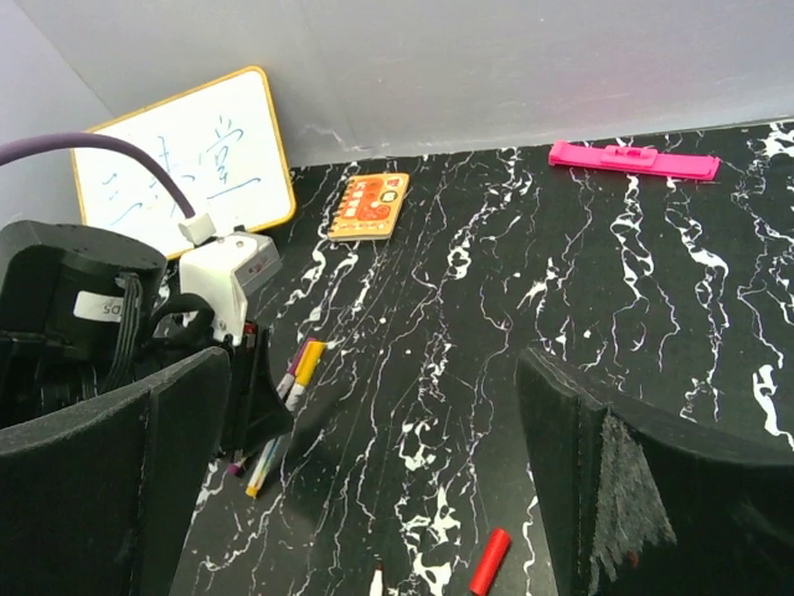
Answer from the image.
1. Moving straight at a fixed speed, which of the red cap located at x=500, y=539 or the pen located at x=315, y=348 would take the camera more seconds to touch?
the pen
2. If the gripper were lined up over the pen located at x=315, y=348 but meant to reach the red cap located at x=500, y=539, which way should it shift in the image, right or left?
right
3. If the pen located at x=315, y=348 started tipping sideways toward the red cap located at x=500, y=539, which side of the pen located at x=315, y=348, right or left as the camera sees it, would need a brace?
right
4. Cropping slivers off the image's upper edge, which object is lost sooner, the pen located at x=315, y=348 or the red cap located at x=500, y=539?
the pen
